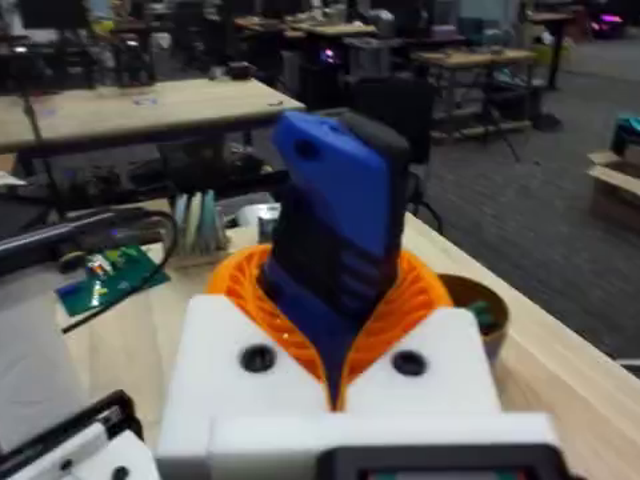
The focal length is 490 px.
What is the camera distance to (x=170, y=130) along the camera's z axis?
7.507 ft

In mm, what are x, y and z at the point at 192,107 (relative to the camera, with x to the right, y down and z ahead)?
(-667, -697, 2554)

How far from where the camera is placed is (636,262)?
267.6 cm

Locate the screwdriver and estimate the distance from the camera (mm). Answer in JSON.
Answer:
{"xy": [336, 254], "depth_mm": 163}

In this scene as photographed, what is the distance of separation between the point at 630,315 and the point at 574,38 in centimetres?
503.0

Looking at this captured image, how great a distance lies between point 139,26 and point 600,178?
16.023ft

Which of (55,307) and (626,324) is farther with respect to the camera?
(626,324)

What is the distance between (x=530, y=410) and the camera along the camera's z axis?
1.937 ft

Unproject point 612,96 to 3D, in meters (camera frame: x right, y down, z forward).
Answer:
(3.558, -1.747, 5.856)

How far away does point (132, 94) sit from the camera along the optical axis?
2.91 meters

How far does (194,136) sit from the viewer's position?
2346 millimetres

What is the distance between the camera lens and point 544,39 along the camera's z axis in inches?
212.39

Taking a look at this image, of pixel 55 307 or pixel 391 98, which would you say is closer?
pixel 55 307

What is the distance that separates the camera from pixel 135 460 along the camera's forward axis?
0.33 metres

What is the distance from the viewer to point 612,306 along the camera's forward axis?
231.0 centimetres

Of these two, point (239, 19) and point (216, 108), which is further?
point (239, 19)

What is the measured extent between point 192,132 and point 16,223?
1.33 m

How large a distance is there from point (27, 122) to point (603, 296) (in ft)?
9.55
